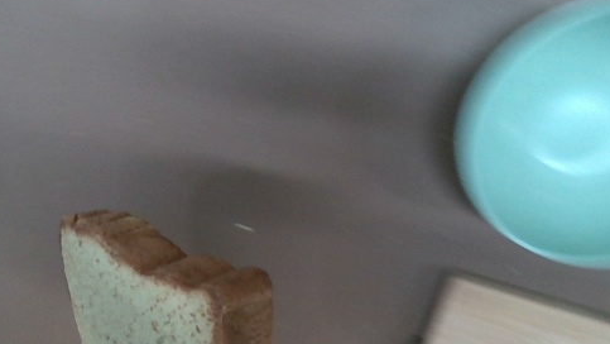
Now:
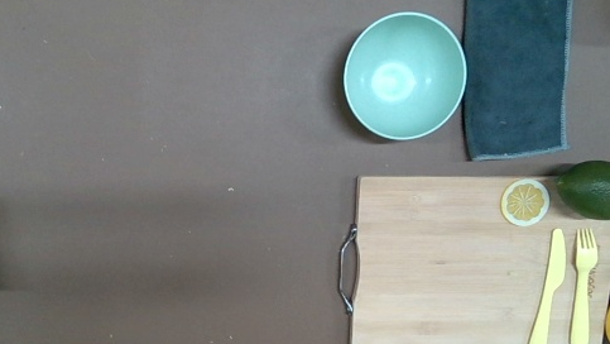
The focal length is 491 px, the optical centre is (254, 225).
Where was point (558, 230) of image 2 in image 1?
out of view
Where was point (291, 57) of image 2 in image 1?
[393, 37]
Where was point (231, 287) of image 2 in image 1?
out of view
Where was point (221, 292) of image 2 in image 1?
out of view
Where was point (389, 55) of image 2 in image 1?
[592, 76]
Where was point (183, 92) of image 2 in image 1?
[201, 61]
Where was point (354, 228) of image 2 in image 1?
out of view
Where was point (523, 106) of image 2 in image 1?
out of view
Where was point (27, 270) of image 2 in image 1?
out of view
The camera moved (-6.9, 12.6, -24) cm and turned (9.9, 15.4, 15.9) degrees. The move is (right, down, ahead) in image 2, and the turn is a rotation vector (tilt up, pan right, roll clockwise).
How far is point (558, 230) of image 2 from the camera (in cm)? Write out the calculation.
Same point in image 1: out of view, so can't triangulate
Estimated depth ≈ 60.2 cm
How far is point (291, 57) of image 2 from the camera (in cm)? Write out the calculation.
Same point in image 1: (393, 37)
Lens distortion: small
Without the rotation = (393, 37) rotated by (-9.9, -15.4, -15.9) degrees = (215, 121)
Parallax in x = 215 - 291 = -76 px
Pixels from centre = 215 - 254 = -39 px
Depth = (focal length × move right - pixels from centre × move ahead) / parallax = (491 × (-6.9) - (-39) × (-24)) / (-76) = (-3387.9 - 936) / (-76) = -4323.9 / (-76) = 56.9 cm
